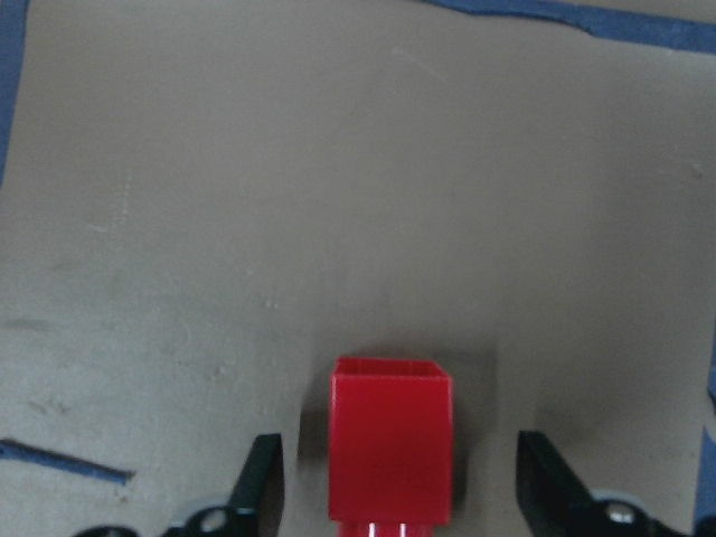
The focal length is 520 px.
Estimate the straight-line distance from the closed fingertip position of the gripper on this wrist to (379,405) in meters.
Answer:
0.037

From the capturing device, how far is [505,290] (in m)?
0.165

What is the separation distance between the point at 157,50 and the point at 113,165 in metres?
0.039

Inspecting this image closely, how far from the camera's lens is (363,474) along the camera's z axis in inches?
5.17

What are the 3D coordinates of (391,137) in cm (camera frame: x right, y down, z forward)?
(1.0, -4.2, 16.7)

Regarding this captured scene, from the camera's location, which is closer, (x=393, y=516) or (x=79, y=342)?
(x=393, y=516)

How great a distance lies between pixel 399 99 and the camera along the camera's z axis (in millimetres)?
167

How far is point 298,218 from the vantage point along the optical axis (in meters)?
0.166

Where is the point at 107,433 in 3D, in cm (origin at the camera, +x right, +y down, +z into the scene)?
(-8.0, 5.2, 16.4)

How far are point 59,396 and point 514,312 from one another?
146 millimetres

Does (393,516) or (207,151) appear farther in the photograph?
(207,151)

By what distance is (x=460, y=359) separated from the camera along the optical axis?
16.5cm

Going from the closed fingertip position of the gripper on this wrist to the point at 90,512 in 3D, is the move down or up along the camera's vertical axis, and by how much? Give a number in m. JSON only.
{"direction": "down", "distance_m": 0.019}

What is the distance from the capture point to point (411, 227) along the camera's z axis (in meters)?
0.166

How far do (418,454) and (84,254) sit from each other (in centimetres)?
11.9

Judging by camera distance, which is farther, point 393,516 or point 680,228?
point 680,228

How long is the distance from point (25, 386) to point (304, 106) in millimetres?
126

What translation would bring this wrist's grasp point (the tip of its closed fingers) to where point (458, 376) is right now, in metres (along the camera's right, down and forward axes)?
(0.019, -0.023, 0.005)

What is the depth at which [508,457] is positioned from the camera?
16.4cm

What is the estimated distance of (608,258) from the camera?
0.166m

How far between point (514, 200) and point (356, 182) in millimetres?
51

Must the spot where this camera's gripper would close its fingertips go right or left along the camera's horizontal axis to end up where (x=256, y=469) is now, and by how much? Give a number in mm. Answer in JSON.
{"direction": "left", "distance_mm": 38}

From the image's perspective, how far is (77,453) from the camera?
0.537 feet

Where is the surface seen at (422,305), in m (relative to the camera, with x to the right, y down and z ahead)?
(0.020, 0.012, 0.165)

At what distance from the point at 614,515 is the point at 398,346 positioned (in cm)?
7.6
